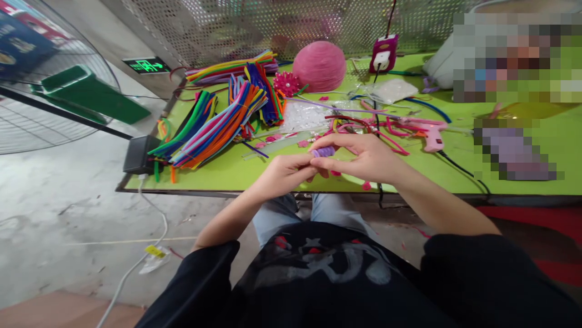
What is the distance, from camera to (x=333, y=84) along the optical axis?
1.379ft

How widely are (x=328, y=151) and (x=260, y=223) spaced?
0.51 metres

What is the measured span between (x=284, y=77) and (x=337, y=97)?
0.17 metres

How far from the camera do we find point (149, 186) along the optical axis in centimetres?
35.6

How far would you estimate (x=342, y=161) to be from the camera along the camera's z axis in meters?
0.17

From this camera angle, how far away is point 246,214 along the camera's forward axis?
23.0 cm

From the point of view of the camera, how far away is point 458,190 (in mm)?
291

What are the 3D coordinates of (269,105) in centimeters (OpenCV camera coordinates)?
(-6.6, -20.9, 38.0)

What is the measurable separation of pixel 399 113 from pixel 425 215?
337mm

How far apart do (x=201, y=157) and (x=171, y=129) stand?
0.23m

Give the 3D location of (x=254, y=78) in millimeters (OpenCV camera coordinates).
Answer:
(-120, -344, 431)

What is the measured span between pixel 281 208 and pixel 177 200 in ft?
3.74

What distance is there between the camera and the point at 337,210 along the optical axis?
1.748ft

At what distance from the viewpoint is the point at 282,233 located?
350 mm

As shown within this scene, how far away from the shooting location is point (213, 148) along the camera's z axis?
0.33 m

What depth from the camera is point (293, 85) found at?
0.42m

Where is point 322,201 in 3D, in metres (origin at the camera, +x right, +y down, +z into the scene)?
(0.113, 0.195, 0.569)

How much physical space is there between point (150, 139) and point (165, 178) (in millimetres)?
144
